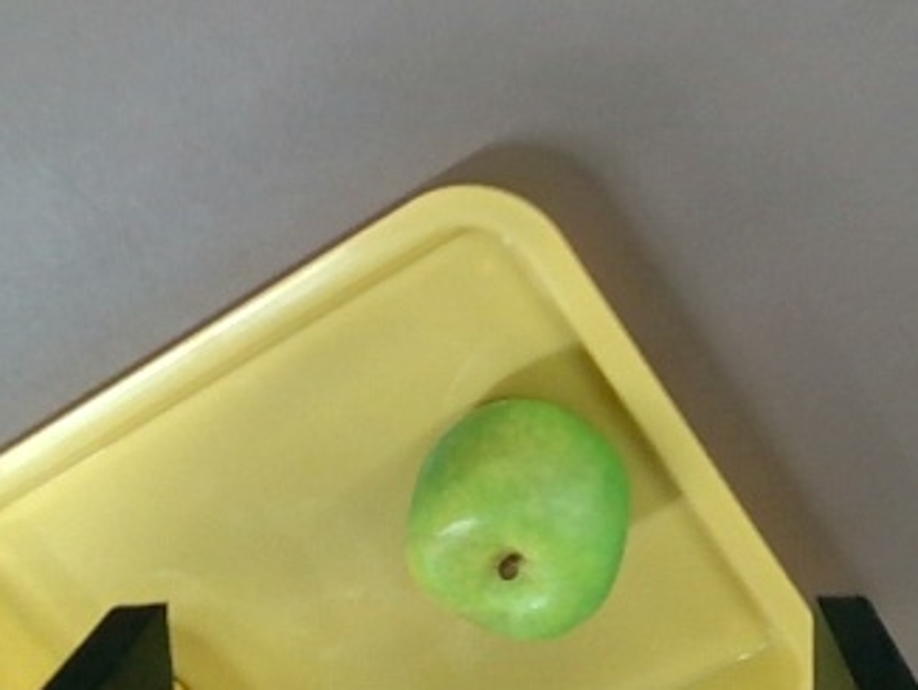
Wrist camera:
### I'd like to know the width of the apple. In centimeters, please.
7.4 centimetres

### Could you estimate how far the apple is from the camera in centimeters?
35.8 centimetres

